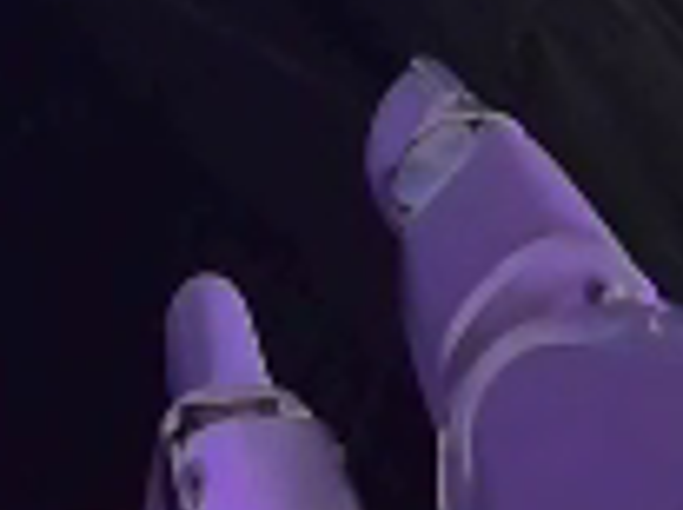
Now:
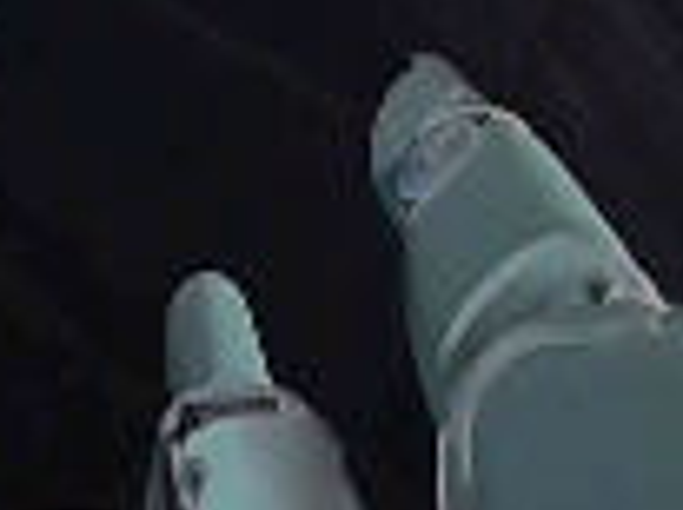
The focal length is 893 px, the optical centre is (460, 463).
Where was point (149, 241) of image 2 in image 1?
[147, 239]
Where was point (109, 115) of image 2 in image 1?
[107, 104]
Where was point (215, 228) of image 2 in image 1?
[213, 227]
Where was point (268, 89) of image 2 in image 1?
[267, 78]
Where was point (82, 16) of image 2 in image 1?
[80, 3]
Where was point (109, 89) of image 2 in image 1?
[107, 77]
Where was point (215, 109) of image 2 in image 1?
[214, 98]
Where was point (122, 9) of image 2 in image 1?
out of view
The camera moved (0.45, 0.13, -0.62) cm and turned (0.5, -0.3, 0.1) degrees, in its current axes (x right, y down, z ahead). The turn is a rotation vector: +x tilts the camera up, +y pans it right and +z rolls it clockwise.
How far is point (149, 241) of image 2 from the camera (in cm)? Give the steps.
In image 1: (147, 239)
Lens distortion: too large to triangulate
Estimated depth ~ 55.3 cm
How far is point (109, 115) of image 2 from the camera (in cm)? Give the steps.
In image 1: (107, 104)
Lens distortion: too large to triangulate
Estimated depth ~ 56.7 cm
